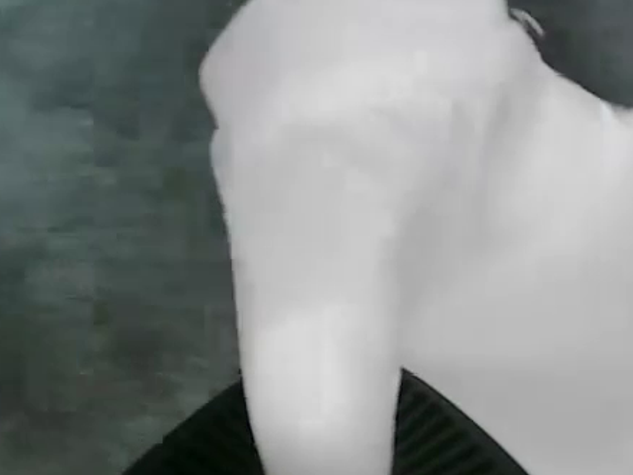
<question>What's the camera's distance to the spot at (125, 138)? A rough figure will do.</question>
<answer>19 centimetres.</answer>
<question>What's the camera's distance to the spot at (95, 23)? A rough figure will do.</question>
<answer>18 centimetres.</answer>
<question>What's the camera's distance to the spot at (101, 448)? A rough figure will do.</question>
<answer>22 centimetres.</answer>
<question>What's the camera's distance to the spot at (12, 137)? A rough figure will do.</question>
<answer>19 centimetres.</answer>
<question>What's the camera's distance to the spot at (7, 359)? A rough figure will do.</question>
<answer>21 centimetres.</answer>
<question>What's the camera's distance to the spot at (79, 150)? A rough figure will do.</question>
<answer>19 centimetres.</answer>
